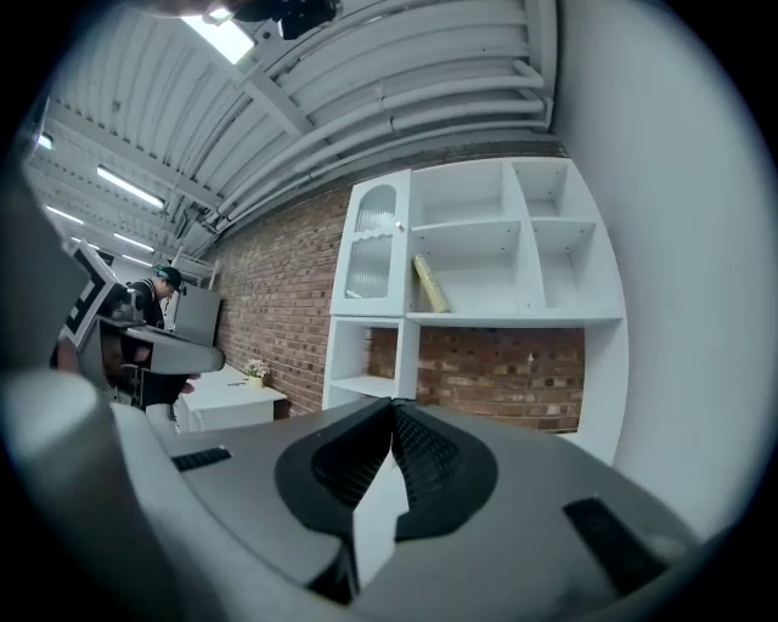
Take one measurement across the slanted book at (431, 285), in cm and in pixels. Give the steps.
Real size ≈ 22.9 cm
Edge pixels: (417, 253), (443, 313)
Size in pixels = √((443 - 417)² + (313 - 253)²) = 65 px
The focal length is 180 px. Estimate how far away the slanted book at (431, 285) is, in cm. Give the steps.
Depth = focal length · real size / size in pixels = 180 · 22.9 / 65 = 63.4 cm
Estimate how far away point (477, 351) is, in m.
0.76
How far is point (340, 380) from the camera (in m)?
0.67
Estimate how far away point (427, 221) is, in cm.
86.4
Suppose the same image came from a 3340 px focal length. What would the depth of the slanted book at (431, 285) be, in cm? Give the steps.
Depth = focal length · real size / size in pixels = 3340 · 22.9 / 65 = 1176.7 cm
